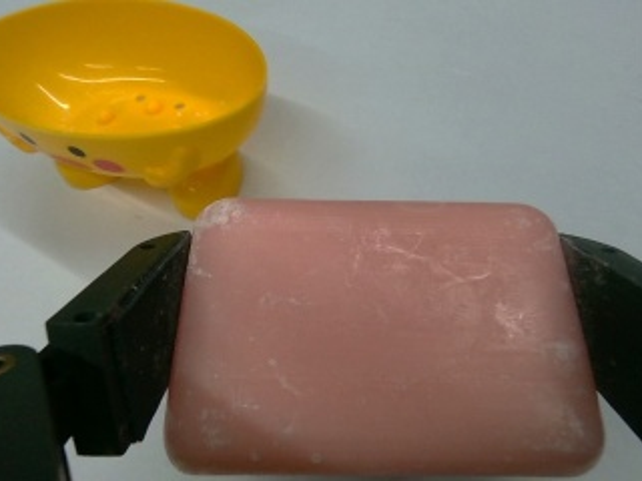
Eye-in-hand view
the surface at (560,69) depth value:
0.219 metres
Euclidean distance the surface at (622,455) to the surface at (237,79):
0.183 metres
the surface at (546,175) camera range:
0.185 metres
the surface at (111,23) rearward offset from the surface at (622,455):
0.057 metres
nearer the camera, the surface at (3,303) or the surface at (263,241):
The surface at (263,241)
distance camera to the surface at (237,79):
0.170 metres
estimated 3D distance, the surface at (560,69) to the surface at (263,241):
0.210 metres
